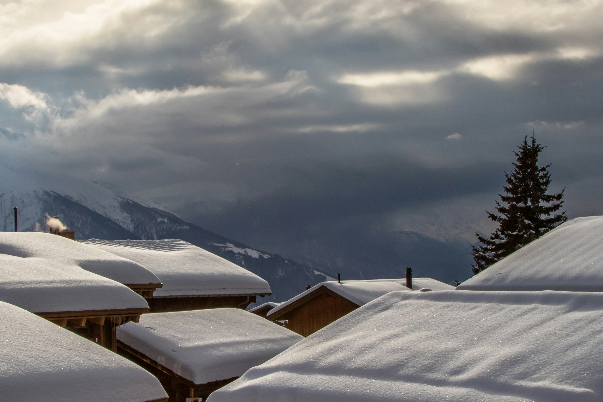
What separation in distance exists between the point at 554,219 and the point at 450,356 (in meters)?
43.4

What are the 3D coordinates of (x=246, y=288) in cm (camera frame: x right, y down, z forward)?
(-228, 355, 3567)

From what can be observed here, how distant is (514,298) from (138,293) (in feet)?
44.7

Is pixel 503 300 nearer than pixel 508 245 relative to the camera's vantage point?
Yes

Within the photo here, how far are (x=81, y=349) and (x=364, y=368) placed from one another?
470 cm

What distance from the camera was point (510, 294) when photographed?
15794 mm

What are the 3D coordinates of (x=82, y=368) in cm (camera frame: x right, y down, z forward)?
(-340, 260, 1345)

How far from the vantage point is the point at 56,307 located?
1989 cm

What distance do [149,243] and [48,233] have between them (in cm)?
920

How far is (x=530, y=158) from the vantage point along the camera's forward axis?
54.6 m

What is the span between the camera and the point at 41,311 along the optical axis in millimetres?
19468

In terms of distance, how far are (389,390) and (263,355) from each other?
13.2 meters

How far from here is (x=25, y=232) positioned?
30448 mm

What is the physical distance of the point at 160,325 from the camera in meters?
25.2

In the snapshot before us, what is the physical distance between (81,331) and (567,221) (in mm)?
17597

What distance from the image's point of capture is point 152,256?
36.3m

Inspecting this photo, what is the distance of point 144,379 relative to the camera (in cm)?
1409

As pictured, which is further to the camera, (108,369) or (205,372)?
(205,372)

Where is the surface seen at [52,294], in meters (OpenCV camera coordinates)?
(-5.81, 2.18, 20.12)

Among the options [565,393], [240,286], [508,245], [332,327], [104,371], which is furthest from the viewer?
[508,245]

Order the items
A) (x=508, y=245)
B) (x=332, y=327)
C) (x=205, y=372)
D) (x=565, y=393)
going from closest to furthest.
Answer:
(x=565, y=393) → (x=332, y=327) → (x=205, y=372) → (x=508, y=245)

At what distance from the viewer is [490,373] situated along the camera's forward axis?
1226cm

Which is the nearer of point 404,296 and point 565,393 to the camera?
point 565,393
